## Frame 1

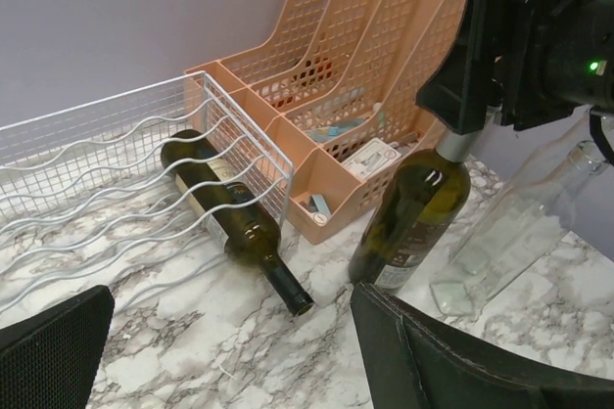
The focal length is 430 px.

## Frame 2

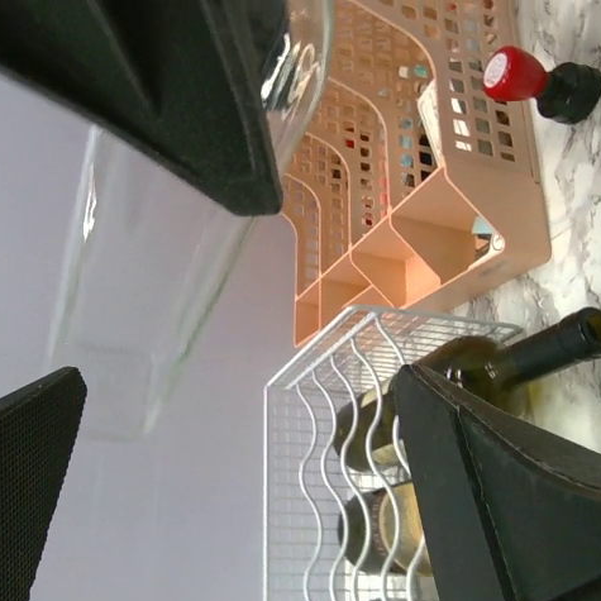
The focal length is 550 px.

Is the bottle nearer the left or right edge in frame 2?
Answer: right
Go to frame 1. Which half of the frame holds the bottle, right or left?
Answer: right
